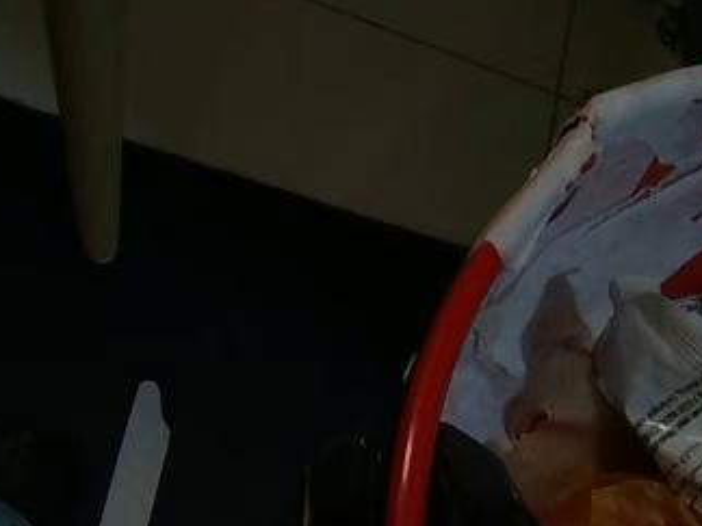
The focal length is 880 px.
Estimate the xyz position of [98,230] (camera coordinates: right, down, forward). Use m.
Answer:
(-0.182, -0.023, 0.625)

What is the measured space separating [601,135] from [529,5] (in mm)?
815

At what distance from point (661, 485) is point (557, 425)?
0.72 inches

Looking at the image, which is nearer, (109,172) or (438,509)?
(438,509)

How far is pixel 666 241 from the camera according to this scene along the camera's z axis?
13.9cm

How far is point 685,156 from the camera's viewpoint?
11.9 cm

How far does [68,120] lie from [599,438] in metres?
0.433

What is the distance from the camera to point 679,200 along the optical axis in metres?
0.129

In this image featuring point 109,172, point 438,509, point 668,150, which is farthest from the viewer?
point 109,172

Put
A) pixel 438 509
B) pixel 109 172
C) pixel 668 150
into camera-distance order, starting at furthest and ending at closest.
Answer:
pixel 109 172 → pixel 668 150 → pixel 438 509

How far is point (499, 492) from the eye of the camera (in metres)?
0.083

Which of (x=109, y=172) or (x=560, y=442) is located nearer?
(x=560, y=442)

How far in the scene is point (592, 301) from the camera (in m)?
0.140

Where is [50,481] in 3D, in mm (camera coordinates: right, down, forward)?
(-216, 158, 612)

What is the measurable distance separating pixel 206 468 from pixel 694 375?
55.7 cm

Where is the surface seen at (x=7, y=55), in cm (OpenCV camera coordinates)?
(-27.3, -16.4, 69.3)

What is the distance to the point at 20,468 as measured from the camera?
0.607m

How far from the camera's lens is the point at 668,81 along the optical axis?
106 mm

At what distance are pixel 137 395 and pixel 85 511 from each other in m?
0.092

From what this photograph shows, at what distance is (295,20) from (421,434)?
2.468ft

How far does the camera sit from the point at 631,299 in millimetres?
139

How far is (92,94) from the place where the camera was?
1.578 feet
